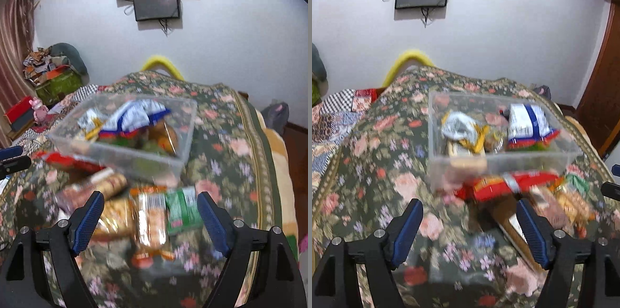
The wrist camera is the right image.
- Quick sanity check: the red bag at <496, 186> more than 9 cm out from the camera? (yes/no)
- yes
- Say the depth of the silver-yellow packet at <462, 128>.
- Somewhere near 23.7 cm.
- What's the straight distance from the blue-white snack bag at <528, 123> over to the red bag at <496, 186>?
- approx 13.0 cm
- How far from the camera would you say the blue-white snack bag at <528, 123> is?
- Its depth is about 22.4 cm.
- Does the floral bed cover at <378, 152> fall at a range of less than 10 cm from the camera? (yes/no)
- no
